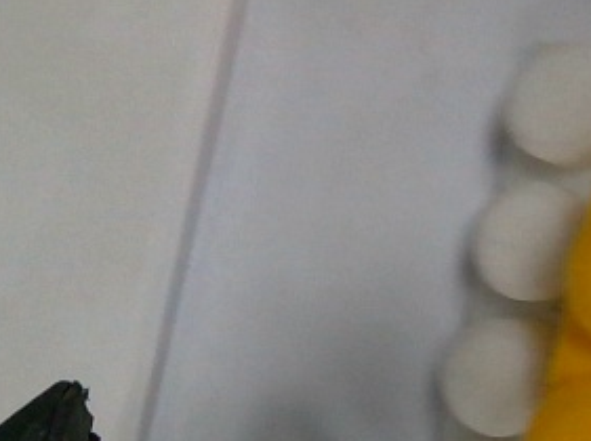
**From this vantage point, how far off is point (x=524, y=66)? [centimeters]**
21.0 centimeters

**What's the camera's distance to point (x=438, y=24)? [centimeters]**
22.6 centimeters

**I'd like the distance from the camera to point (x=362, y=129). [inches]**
9.4 inches

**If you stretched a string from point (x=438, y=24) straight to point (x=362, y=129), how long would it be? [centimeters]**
3.5 centimeters

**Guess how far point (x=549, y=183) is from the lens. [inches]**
7.5 inches

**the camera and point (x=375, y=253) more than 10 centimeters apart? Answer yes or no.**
yes

